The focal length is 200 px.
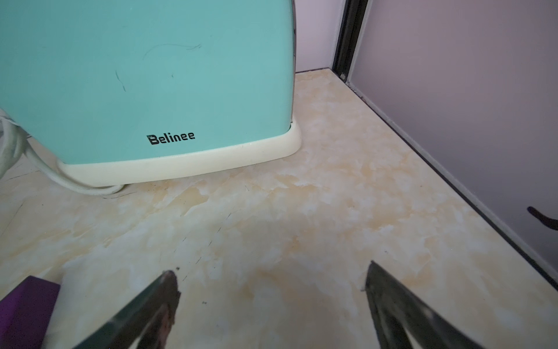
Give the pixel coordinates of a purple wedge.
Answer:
(27, 304)

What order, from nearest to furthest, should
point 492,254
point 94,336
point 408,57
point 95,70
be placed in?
point 94,336
point 95,70
point 492,254
point 408,57

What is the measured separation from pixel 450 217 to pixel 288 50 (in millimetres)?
231

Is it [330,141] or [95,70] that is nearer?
[95,70]

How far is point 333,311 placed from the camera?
15.7 centimetres

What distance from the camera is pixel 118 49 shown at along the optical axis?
142mm

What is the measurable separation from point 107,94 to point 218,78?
3.60 inches

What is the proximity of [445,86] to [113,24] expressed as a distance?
0.376 m

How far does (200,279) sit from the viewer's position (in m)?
0.173

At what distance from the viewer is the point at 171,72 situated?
15.8 cm

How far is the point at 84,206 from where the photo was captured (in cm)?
22.1

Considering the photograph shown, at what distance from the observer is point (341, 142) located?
287mm

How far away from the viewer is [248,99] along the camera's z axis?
0.184 metres

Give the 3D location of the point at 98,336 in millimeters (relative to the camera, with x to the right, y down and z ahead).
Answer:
(-54, 49, 61)

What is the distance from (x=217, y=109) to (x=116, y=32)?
0.084 m

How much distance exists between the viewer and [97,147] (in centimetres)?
19.2

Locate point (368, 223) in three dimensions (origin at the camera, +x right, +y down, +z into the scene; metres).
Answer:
(0.101, 0.055, 0.205)

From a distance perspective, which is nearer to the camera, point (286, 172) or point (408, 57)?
point (286, 172)
